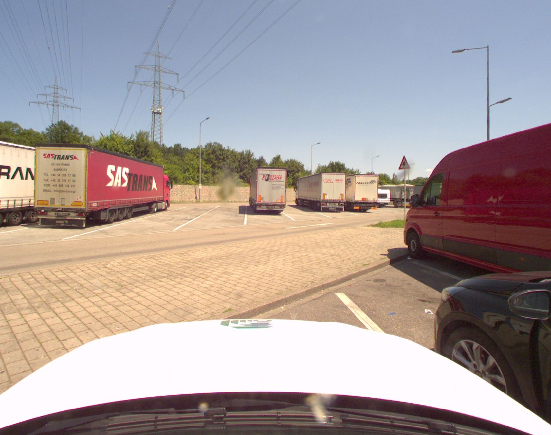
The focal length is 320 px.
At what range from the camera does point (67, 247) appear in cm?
952

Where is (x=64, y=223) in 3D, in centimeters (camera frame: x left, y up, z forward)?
(1012, -29, 1415)

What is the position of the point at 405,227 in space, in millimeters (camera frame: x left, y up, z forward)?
(-3438, -248, 9057)

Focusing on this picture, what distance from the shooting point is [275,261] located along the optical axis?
286 inches

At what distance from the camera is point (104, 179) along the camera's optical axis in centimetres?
1591

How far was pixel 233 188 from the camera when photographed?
5356 centimetres

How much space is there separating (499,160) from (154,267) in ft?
21.0

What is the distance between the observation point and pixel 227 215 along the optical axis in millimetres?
25749

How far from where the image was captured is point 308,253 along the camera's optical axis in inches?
331

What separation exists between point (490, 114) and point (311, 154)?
46.3 m

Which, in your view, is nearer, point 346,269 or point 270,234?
point 346,269

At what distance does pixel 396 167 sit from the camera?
18.1 meters

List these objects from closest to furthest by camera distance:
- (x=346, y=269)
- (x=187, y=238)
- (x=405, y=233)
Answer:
1. (x=346, y=269)
2. (x=405, y=233)
3. (x=187, y=238)

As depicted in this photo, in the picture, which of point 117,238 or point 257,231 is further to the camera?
point 257,231

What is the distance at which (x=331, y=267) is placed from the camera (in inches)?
271

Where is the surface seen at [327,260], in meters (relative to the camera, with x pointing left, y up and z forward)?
(-1.12, -0.96, 7.50)

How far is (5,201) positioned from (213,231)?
33.2ft

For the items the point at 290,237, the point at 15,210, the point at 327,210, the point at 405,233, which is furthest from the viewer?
the point at 327,210

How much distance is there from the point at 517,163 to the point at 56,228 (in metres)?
17.2

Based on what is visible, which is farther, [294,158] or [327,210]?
[294,158]

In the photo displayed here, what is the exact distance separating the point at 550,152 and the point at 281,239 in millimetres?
7078

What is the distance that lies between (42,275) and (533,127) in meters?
8.21

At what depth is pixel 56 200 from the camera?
45.6 feet
